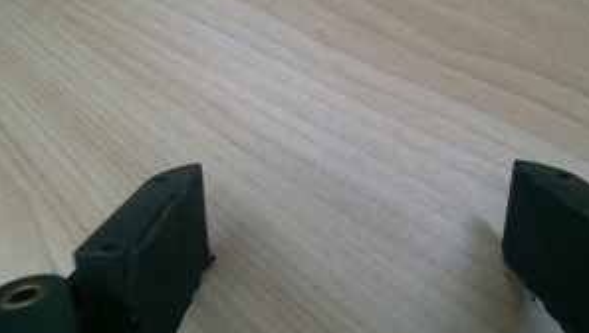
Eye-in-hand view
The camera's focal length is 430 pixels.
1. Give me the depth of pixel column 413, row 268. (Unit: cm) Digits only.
10.2
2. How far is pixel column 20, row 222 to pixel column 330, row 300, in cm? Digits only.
8.1
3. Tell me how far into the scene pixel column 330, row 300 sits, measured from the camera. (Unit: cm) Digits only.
10.0
